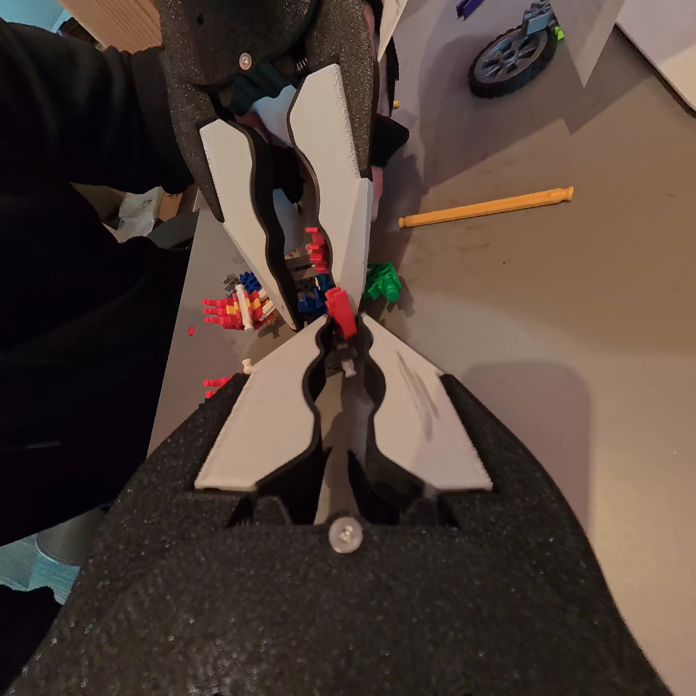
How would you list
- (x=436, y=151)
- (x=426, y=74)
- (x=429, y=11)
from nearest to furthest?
1. (x=436, y=151)
2. (x=426, y=74)
3. (x=429, y=11)

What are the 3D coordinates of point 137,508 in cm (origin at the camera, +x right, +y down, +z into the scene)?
(-4.2, 3.2, 5.9)

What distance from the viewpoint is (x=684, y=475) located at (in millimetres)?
94

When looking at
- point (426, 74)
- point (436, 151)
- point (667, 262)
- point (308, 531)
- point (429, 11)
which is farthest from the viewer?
point (429, 11)

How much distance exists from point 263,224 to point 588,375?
154 mm

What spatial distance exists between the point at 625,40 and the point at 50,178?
1.408ft

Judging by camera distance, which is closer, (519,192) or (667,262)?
(667,262)

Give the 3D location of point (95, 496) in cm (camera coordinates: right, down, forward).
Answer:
(-25.3, 14.9, 29.3)

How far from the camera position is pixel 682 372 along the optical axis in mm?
102

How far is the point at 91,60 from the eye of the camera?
27.0cm

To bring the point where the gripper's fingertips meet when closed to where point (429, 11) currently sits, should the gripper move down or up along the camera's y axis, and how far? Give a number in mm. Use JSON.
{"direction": "up", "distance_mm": 261}

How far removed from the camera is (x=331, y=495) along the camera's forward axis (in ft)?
0.51

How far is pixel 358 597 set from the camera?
0.04m

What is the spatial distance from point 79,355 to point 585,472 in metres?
0.36

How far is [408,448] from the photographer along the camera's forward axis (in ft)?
0.23

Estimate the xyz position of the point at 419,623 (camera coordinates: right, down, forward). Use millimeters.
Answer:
(10, 39, 42)

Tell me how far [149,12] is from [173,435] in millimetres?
867

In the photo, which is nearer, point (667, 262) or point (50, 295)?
point (667, 262)

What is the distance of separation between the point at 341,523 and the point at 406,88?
0.29 meters

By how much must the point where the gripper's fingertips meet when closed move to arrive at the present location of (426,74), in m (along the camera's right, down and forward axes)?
(0.058, -0.190, 0.066)

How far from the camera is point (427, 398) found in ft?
0.28

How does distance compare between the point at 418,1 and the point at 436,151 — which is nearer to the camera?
the point at 436,151

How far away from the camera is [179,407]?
0.25 meters

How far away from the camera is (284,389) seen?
88mm

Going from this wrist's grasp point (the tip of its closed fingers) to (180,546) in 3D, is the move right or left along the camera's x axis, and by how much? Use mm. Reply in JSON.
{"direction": "left", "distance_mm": 31}

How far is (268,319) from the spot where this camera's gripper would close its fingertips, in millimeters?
73

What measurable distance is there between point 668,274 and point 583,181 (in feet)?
0.19
